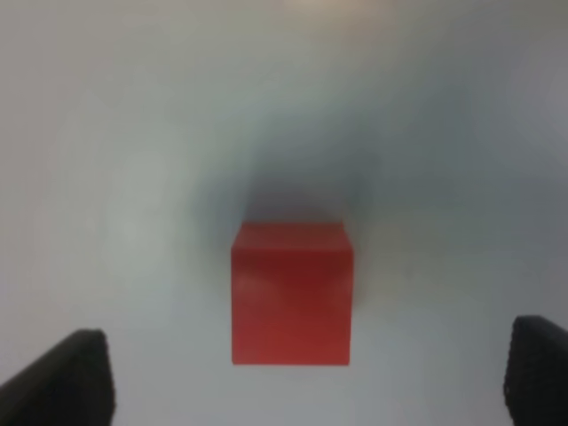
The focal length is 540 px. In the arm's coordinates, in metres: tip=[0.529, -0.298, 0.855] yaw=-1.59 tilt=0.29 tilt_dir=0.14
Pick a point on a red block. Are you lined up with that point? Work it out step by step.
Red block: pixel (290, 268)
Going straight down, the gripper lands at: (296, 289)
Offset right in the picture ≈ -0.001 m
Offset up in the picture ≈ 0.007 m
Picture right, in the arm's axes = (cos(yaw), sin(yaw)) = (cos(-1.59), sin(-1.59)) = (-0.019, -1.000)
Picture up, in the arm's axes = (-sin(yaw), cos(yaw)) = (1.000, -0.019)
Move = offset right · picture right + offset up · picture up = -0.001 · (-0.019, -1.000) + 0.007 · (1.000, -0.019) = (0.007, 0.001) m
Goal = tip + move = (0.529, -0.298) + (0.007, 0.001) = (0.536, -0.297) m
Distance to move = √(0.007² + 0.001²) = 0.007 m
Lined up (within 0.02 m)? 0.007 < 0.02, so yes
